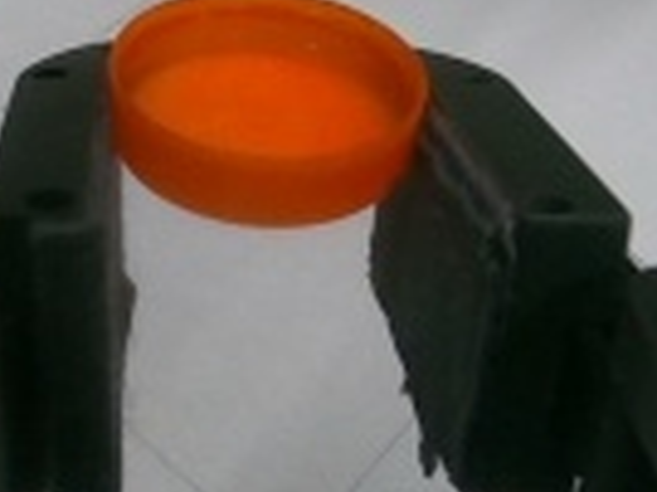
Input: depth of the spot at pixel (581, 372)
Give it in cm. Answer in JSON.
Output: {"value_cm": 9.0}
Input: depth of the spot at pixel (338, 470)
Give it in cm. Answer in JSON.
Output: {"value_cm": 16.2}
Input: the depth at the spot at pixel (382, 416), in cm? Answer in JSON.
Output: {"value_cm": 16.9}
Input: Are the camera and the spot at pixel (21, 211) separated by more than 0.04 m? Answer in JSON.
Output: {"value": true}
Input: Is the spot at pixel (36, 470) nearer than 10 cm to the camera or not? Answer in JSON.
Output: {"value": true}
